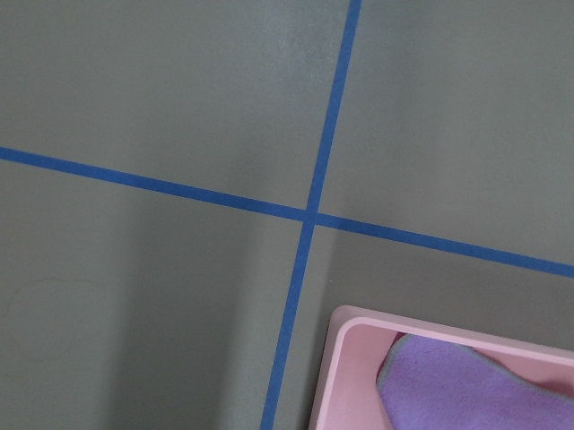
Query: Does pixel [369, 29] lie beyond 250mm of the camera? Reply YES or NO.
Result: YES
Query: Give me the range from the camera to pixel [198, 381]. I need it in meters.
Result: It's roughly 0.343m from the lens.
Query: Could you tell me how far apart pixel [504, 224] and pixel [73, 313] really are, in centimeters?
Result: Around 36.9cm.
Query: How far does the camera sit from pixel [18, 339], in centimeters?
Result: Approximately 34.4cm.
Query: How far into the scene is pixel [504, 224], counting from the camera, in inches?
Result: Approximately 13.8in.
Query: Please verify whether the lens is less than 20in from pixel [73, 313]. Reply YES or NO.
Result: YES
